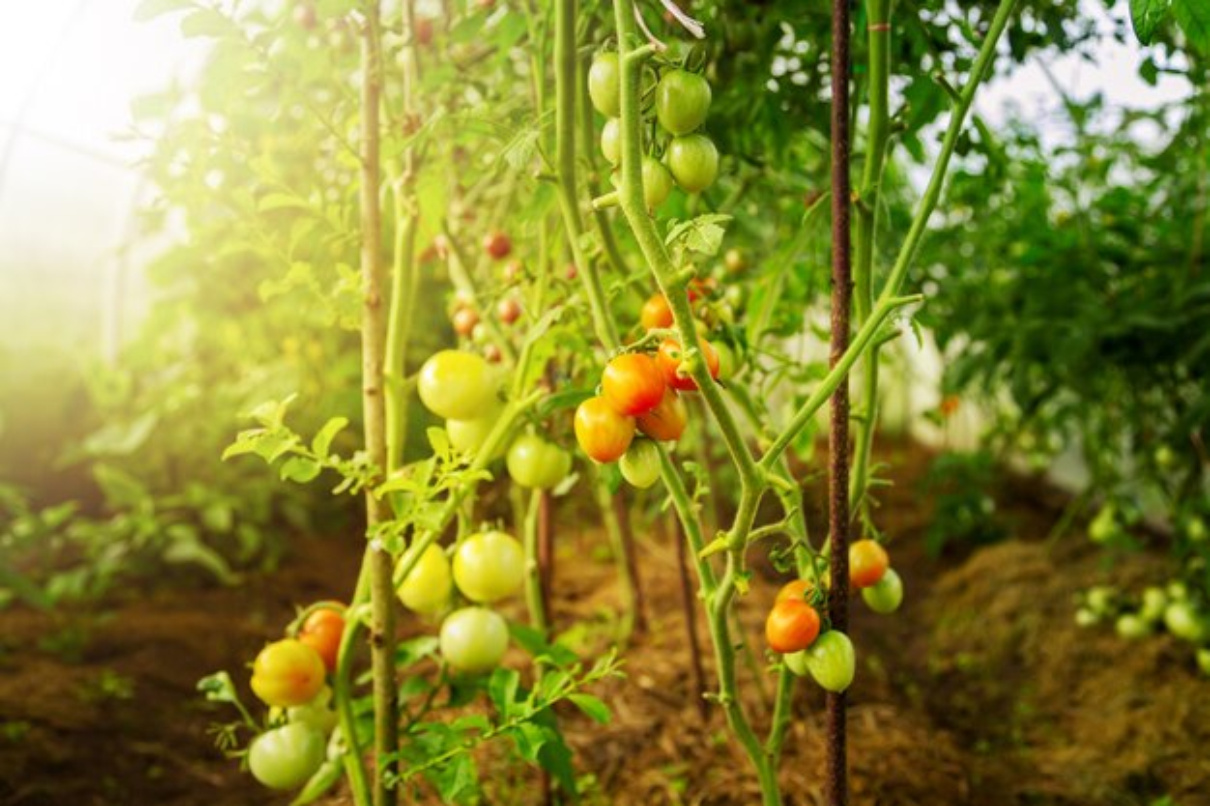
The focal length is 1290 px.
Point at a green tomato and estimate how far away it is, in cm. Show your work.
Location: (287, 756)
Edges: (248, 768), (321, 741)
Size in the image = sqrt((321 - 248)**2 + (768 - 741)**2) = 78 px
True size ~ 5.5 cm
Depth = focal length * true size / size in the image = 1290 * 5.5 / 78 = 91.0 cm
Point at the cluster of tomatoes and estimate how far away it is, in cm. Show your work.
Location: (296, 700)
Edges: (277, 787), (317, 605)
Size in the image = sqrt((317 - 277)**2 + (787 - 605)**2) = 186 px
True size ~ 13.0 cm
Depth = focal length * true size / size in the image = 1290 * 13.0 / 186 = 90.2 cm
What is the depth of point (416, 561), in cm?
89.4
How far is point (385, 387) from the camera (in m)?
0.92
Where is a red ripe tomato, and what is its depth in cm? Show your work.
Location: (287, 673)
Edges: (252, 687), (321, 662)
Size in the image = sqrt((321 - 252)**2 + (687 - 662)**2) = 73 px
True size ~ 5.0 cm
Depth = focal length * true size / size in the image = 1290 * 5.0 / 73 = 88.4 cm
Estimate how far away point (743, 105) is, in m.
0.96
